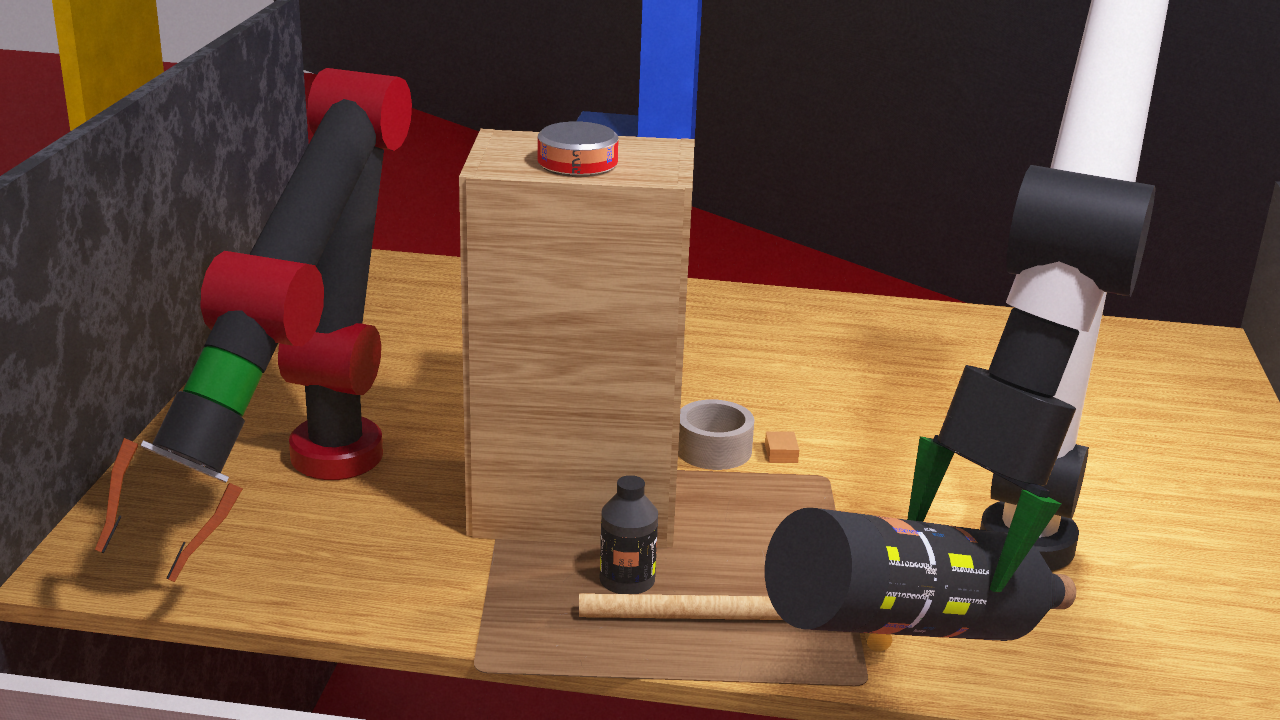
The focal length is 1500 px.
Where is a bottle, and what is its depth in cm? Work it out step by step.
Pixel: (904, 578)
Endpoints: (913, 635), (927, 522)
Size in pixels = sqrt((927 - 913)^2 + (635 - 522)^2) = 114 px
True size ≈ 8.5 cm
Depth = focal length * true size / size in pixels = 1500 * 8.5 / 114 = 111.8 cm
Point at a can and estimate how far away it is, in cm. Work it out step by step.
Pixel: (577, 149)
Endpoints: (537, 149), (617, 149)
Size in pixels = 617 - 537 = 80 px
True size ≈ 8.3 cm
Depth = focal length * true size / size in pixels = 1500 * 8.3 / 80 = 155.6 cm
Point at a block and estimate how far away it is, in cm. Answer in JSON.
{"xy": [781, 447], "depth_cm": 191.3}
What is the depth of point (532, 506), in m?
1.715
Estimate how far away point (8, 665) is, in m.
1.656
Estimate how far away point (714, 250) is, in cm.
478.4
